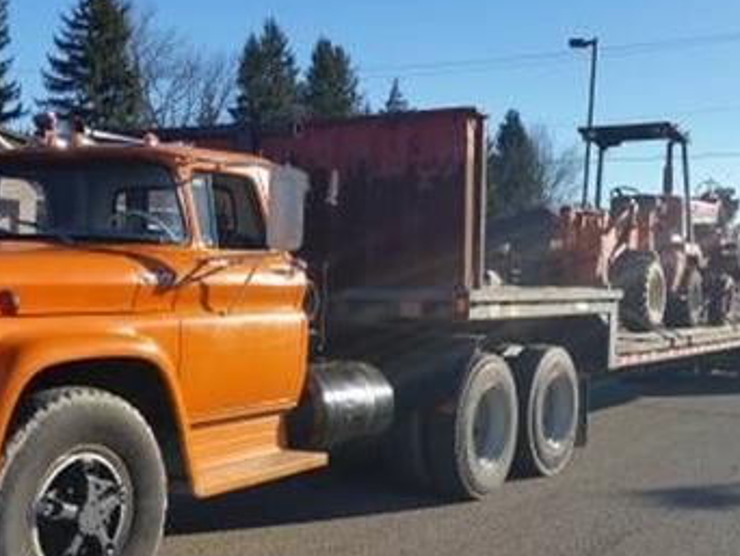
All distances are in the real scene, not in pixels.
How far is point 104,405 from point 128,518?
22.0 inches

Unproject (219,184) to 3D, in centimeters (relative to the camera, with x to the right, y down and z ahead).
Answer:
(-85, -53, 640)

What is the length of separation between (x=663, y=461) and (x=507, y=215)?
4232 millimetres

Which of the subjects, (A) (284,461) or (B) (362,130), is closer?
(A) (284,461)

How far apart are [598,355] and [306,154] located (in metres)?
3.33

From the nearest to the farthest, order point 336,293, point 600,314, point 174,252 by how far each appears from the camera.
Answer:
point 174,252 → point 336,293 → point 600,314

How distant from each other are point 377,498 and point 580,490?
168 cm

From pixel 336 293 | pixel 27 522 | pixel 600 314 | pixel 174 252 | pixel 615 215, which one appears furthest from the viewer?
pixel 615 215

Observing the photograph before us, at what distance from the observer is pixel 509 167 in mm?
68308

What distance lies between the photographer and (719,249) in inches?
667

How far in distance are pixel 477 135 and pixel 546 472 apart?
2.82m

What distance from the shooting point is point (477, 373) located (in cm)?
827

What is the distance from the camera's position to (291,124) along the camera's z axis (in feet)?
29.0

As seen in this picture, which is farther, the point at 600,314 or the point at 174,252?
the point at 600,314

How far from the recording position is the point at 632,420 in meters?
12.7

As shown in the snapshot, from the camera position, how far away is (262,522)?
7.15 meters

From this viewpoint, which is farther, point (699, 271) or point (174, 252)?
point (699, 271)

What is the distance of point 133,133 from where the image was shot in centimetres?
815

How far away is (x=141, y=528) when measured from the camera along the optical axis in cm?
516

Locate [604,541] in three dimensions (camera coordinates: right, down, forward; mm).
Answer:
(1447, 1628, 6983)

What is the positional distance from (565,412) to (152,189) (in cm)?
472

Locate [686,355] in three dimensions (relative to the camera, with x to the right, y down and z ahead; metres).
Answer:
(3.61, 0.89, 13.02)

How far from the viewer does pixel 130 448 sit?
5.11 meters
